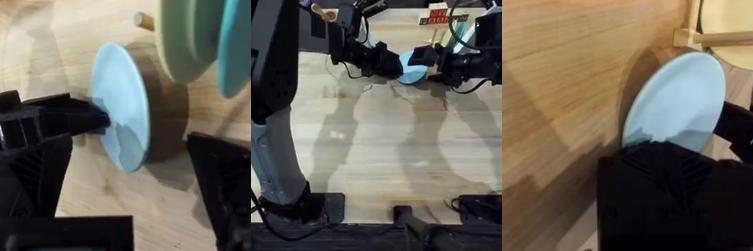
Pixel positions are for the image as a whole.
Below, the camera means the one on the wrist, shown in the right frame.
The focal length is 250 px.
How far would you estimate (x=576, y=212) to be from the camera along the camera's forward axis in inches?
6.23

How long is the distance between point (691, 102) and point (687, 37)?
6.7cm

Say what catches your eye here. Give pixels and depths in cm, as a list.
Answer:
- pale light-blue plate (676, 97): 20.0 cm

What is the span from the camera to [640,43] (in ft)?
0.63

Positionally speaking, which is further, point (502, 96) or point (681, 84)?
point (681, 84)

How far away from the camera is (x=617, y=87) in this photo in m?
0.17

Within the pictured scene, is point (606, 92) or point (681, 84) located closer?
point (606, 92)

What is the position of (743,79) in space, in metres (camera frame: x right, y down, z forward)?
(0.275, -0.111, 0.658)

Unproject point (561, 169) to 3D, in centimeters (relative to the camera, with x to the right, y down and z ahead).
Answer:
(-3.7, 2.5, 13.9)

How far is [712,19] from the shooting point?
26.8 cm

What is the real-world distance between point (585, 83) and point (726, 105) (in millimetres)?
206

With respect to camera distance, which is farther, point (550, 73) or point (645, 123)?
point (645, 123)

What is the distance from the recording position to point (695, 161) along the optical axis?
0.17 meters

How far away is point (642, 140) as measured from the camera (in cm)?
19.3

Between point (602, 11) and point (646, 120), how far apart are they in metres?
0.08

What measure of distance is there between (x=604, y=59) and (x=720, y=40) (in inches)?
5.28

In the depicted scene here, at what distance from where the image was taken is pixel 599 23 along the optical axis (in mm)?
147

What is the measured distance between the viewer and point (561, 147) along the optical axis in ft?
0.45
